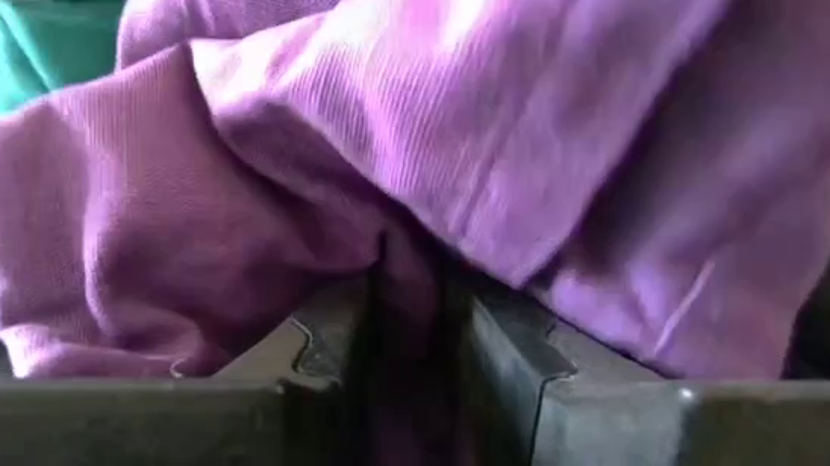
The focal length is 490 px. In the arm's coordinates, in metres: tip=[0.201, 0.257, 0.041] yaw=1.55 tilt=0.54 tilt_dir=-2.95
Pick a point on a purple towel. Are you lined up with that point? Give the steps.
Purple towel: pixel (485, 120)
Going straight down, the gripper lands at: (412, 284)
Offset right in the image ≈ 0.013 m
Offset up in the image ≈ 0.023 m
Image right, in the arm's axes = (cos(yaw), sin(yaw)) = (cos(1.55), sin(1.55)) = (0.021, 1.000)
Image up, in the arm's axes = (-sin(yaw), cos(yaw)) = (-1.000, 0.021)
Move = offset right * image right + offset up * image up = 0.013 * (0.021, 1.000) + 0.023 * (-1.000, 0.021) = (-0.023, 0.013) m
Target = tip + move = (0.201, 0.257) + (-0.023, 0.013) = (0.178, 0.270) m
Length of the move = sqrt((-0.023)^2 + 0.013^2) = 0.026 m
Lined up (within 0.02 m)? 0.026 >= 0.02, so no
